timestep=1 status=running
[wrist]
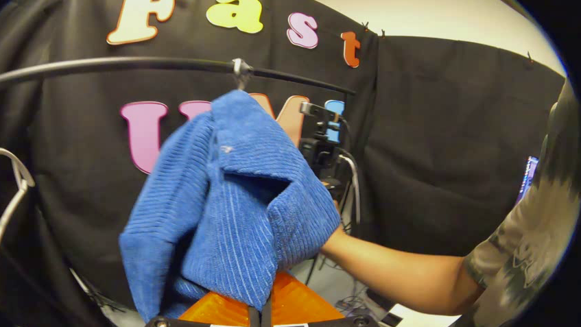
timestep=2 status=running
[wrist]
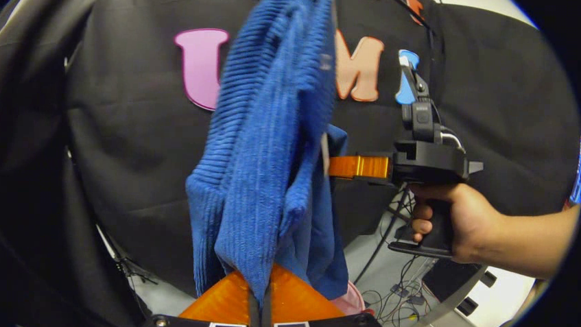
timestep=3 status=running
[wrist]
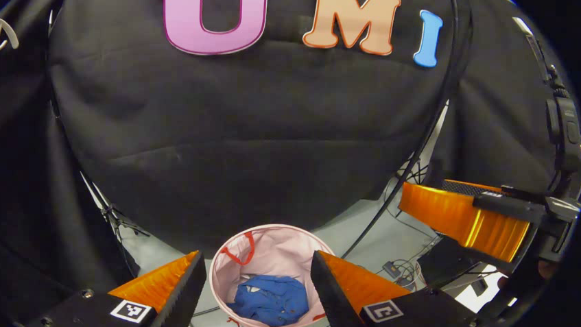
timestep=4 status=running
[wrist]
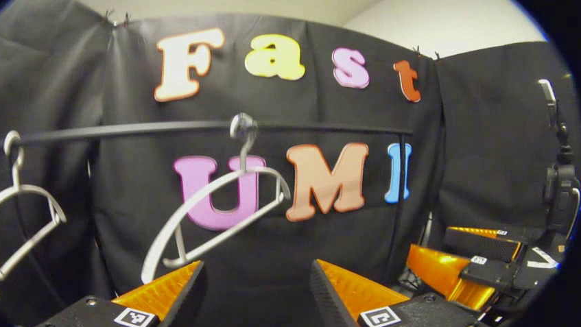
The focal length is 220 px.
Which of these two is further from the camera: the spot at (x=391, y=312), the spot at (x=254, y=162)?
The spot at (x=254, y=162)

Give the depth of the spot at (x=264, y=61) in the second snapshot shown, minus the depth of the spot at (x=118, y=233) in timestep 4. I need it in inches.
-14.5 inches

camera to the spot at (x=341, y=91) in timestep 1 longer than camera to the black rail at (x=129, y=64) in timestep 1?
Yes

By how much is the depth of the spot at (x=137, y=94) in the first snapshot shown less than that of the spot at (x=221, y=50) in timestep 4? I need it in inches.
3.4 inches

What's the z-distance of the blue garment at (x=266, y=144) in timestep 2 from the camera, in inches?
4.3 inches

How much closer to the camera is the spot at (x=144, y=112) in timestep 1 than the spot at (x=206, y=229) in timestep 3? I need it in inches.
9.4 inches

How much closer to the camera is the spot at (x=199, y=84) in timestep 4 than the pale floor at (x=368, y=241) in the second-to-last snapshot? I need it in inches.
26.8 inches

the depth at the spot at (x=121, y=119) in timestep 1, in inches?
19.1 inches

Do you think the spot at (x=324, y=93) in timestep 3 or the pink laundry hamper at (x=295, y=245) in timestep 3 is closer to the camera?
The spot at (x=324, y=93) in timestep 3

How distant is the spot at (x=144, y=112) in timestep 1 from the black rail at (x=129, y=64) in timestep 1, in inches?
17.9 inches

